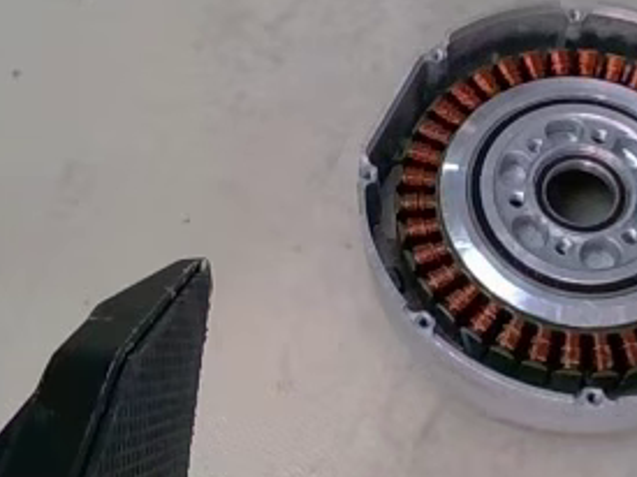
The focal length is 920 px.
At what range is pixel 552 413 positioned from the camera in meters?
0.171

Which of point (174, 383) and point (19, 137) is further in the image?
point (19, 137)

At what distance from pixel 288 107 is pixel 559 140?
7.0 cm

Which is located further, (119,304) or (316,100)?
(316,100)

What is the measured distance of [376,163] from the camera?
0.192m

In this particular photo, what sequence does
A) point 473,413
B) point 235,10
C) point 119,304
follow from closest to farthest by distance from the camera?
1. point 119,304
2. point 473,413
3. point 235,10

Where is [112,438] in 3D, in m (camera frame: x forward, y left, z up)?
(0.077, 0.017, -0.016)

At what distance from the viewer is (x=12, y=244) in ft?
0.718

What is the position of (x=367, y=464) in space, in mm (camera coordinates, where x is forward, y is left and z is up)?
(190, -10, -46)

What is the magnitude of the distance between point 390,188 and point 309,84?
0.157ft

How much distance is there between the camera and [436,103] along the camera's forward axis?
19.7 cm

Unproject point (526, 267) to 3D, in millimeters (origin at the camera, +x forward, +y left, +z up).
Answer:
(178, -41, -6)

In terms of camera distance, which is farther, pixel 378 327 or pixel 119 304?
pixel 378 327

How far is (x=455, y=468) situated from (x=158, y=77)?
12.2cm

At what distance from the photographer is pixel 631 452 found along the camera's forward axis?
7.30 inches

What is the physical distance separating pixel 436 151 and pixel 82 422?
130 mm

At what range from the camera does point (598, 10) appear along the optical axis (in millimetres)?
198

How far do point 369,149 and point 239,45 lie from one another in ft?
0.223

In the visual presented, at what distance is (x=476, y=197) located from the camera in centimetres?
18.6

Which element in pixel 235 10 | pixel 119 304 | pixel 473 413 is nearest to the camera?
pixel 119 304

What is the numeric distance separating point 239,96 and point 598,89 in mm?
89

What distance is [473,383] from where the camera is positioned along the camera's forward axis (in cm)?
17.1

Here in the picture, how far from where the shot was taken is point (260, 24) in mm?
239
